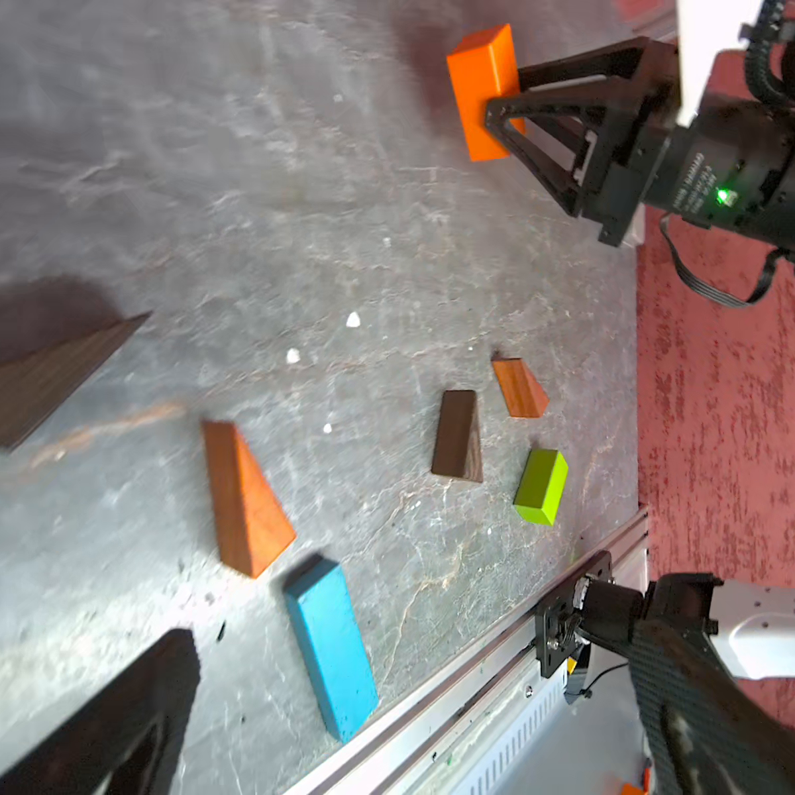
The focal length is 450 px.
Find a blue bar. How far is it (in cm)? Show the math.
Position in the image: (332, 646)
Endpoints: (305, 559), (356, 732)
Size in pixels = sqrt((356 - 305)^2 + (732 - 559)^2) = 180 px
True size ≈ 9.7 cm
Distance = focal length * true size / size in pixels = 450 * 9.7 / 180 = 24.2 cm
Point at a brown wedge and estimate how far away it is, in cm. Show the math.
Position in the image: (245, 502)
Endpoints: (204, 446), (270, 567)
Size in pixels = sqrt((270 - 204)^2 + (567 - 446)^2) = 138 px
True size ≈ 5.8 cm
Distance = focal length * true size / size in pixels = 450 * 5.8 / 138 = 18.9 cm
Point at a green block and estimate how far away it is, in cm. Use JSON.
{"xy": [541, 487], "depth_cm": 41.3}
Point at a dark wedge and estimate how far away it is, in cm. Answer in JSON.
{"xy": [26, 386], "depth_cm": 13.5}
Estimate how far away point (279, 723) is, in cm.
23.2
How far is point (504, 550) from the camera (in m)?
0.405
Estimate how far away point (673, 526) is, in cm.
73.8
